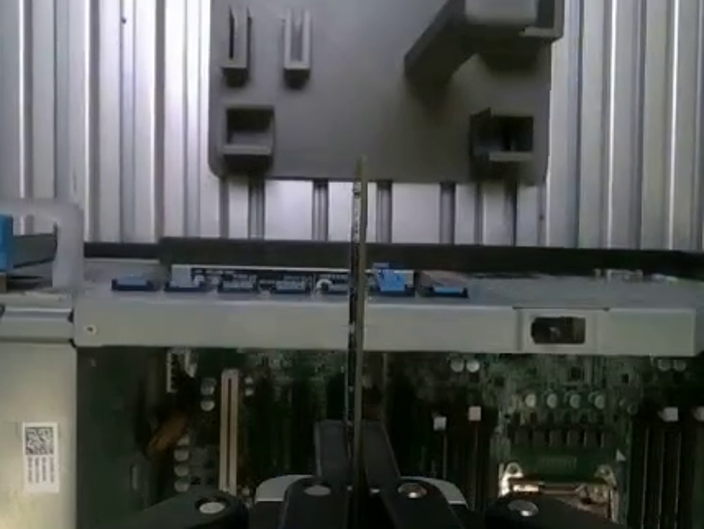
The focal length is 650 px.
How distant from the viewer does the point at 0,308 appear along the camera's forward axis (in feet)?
0.72

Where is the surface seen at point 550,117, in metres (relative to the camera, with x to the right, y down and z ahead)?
(0.122, -0.091, 0.405)

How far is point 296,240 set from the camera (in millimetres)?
386

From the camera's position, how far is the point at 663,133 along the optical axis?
41.6cm

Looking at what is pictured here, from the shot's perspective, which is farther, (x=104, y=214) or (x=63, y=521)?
(x=104, y=214)

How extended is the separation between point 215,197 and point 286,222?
4.6cm

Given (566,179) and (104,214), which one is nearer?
(104,214)

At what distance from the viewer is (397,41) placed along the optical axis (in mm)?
385

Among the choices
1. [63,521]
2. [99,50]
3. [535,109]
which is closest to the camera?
[63,521]

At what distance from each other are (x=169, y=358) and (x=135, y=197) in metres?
0.10

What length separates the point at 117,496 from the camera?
28.6 centimetres

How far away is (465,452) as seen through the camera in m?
0.39

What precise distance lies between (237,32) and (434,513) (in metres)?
0.32

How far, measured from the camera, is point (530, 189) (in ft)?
1.34

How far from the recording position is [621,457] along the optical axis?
0.41m

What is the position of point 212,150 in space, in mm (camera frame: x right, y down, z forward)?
(-84, -69, 383)

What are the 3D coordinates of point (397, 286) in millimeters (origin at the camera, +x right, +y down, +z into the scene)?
(18, 9, 259)

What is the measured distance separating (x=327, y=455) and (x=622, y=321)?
0.499ft

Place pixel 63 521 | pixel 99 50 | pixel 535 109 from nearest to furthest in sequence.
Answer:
pixel 63 521, pixel 99 50, pixel 535 109

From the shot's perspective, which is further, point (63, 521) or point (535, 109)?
point (535, 109)

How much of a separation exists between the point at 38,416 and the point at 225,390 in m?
0.15

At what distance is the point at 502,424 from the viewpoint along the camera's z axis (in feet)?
1.30

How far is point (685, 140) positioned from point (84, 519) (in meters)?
0.40
